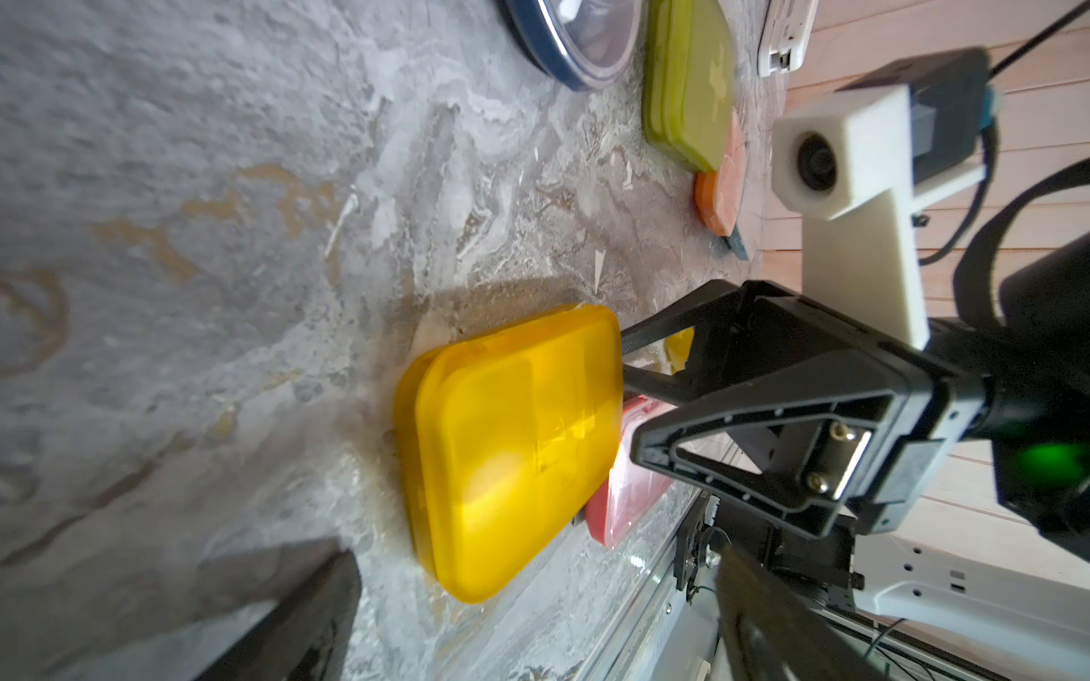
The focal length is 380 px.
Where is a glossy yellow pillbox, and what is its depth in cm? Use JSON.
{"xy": [508, 400], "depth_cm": 10.6}
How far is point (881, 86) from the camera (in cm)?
11.4
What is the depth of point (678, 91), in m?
0.183
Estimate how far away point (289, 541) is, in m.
0.084
